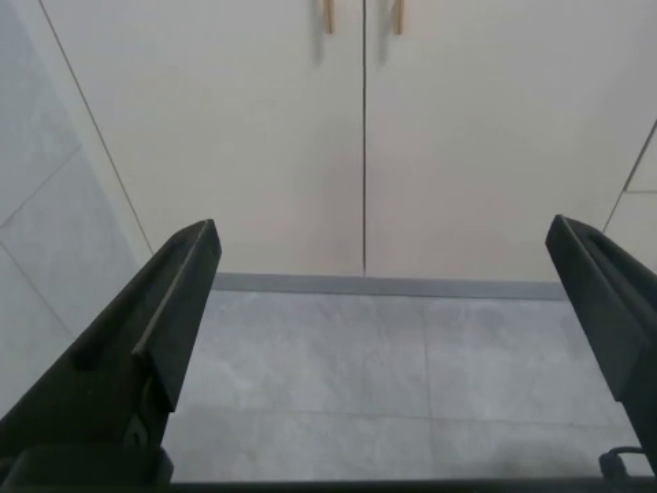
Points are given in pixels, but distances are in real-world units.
[INFO] spatial distance point (444, 102) to point (394, 207): 202 millimeters
[INFO] point (444, 102) depth estimate: 628 millimeters
[INFO] estimated depth of point (455, 403): 817 millimeters
[INFO] sensor-to-point (32, 162) distance: 629 millimeters
[INFO] true distance point (32, 162) to point (4, 288): 174 millimeters
[INFO] point (394, 207) range from camera: 768 millimeters
